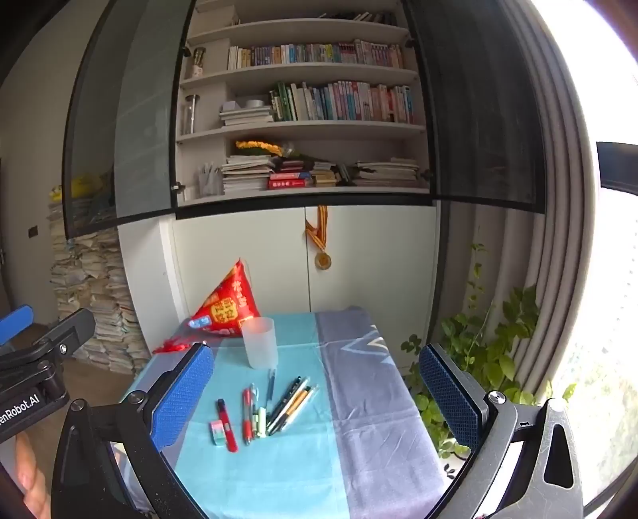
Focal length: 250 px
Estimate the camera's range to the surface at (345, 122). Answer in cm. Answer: 78.6cm.
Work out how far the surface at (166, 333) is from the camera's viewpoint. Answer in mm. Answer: 886mm.
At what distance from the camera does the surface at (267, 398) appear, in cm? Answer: 40.9cm.
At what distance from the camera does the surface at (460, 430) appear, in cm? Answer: 6.3cm.
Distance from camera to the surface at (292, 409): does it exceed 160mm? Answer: Yep.
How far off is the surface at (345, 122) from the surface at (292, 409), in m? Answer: 0.904m.
